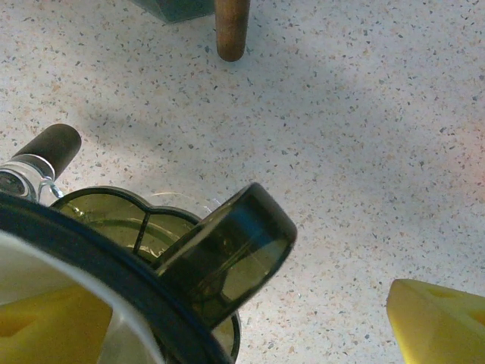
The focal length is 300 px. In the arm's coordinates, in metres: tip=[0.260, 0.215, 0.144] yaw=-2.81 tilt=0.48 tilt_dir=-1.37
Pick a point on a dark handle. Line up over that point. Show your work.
Dark handle: pixel (57, 144)
Where the gripper would land: (235, 232)
Error right in the picture ~ -0.096 m
Error up in the picture ~ 0.059 m
Picture right, in the arm's axes = (cos(yaw), sin(yaw)) = (cos(-2.81), sin(-2.81)) = (-0.946, -0.326)
Picture up, in the arm's axes = (-sin(yaw), cos(yaw)) = (0.326, -0.946)
Move = error right * picture right + error up * picture up = -0.096 * (-0.946, -0.326) + 0.059 * (0.326, -0.946) = (0.110, -0.025) m
New position = tip + move = (0.260, 0.215) + (0.110, -0.025) = (0.370, 0.190) m
Length of the move = sqrt(0.110**2 + (-0.025)**2) = 0.113 m
Lined up before the move (within 0.02 m)? 0.113 >= 0.02, so no
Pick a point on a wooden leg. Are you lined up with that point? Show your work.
Wooden leg: pixel (231, 11)
Where the gripper would land: (235, 232)
Error right in the picture ~ -0.003 m
Error up in the picture ~ 0.128 m
Picture right, in the arm's axes = (cos(yaw), sin(yaw)) = (cos(-2.81), sin(-2.81)) = (-0.946, -0.326)
Picture up, in the arm's axes = (-sin(yaw), cos(yaw)) = (0.326, -0.946)
Move = error right * picture right + error up * picture up = -0.003 * (-0.946, -0.326) + 0.128 * (0.326, -0.946) = (0.045, -0.120) m
New position = tip + move = (0.260, 0.215) + (0.045, -0.120) = (0.305, 0.095) m
Length of the move = sqrt(0.045**2 + (-0.120)**2) = 0.128 m
Lined up (within 0.02 m)? 0.128 >= 0.02, so no
